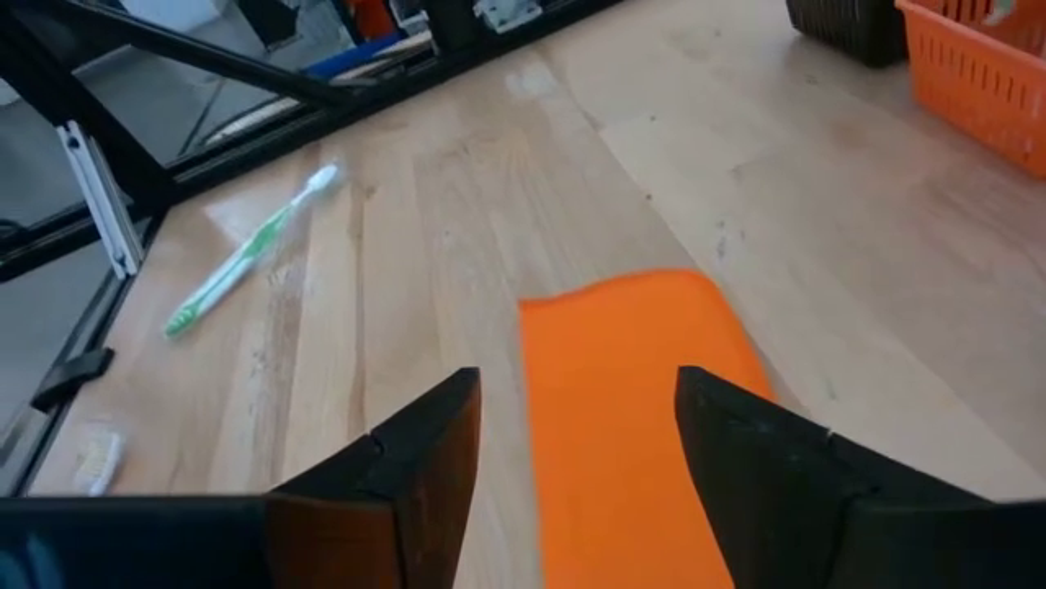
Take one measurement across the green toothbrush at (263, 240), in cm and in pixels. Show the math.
Actual size ~ 18.7 cm
Edge pixels: (167, 336), (337, 168)
Size in pixels = sqrt((337 - 167)**2 + (336 - 168)**2) = 239 px
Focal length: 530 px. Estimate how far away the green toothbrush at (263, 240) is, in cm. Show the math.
Distance from the camera = focal length * actual size / size in pixels = 530 * 18.7 / 239 = 41.5 cm
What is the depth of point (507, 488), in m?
0.219
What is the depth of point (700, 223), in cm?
28.5
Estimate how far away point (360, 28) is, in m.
2.313
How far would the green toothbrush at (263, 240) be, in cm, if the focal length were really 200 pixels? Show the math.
Distance from the camera = focal length * actual size / size in pixels = 200 * 18.7 / 239 = 15.6 cm
